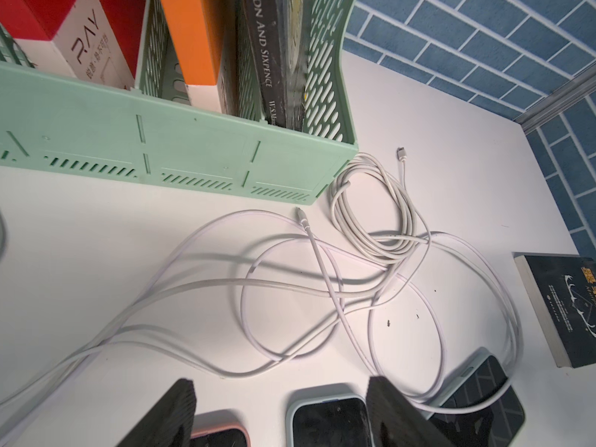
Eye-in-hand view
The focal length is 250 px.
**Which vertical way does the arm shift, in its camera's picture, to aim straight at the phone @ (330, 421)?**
down

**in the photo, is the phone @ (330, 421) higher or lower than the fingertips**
lower

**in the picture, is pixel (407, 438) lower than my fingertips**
yes

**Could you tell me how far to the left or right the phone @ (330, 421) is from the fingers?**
0.040 metres to the right

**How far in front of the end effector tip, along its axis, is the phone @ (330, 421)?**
around 0.055 metres

